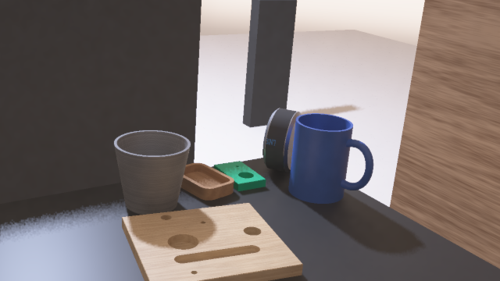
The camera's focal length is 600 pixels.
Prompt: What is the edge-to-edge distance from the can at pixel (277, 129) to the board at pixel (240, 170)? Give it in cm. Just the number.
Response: 2

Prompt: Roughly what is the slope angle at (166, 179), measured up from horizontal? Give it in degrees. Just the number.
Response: 80

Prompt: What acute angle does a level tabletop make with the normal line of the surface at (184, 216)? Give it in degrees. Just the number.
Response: 90

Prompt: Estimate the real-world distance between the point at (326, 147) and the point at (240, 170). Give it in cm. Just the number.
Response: 14

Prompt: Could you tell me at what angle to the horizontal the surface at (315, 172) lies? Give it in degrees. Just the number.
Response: 90

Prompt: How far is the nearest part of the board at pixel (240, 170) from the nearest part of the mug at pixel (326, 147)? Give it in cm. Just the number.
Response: 3

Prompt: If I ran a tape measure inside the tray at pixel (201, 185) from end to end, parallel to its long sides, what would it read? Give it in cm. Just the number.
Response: 7

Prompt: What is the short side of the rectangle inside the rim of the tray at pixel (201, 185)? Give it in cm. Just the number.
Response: 4

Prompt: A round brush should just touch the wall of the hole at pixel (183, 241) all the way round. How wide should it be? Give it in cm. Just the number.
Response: 3

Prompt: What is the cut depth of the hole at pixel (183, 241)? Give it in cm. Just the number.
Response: 1

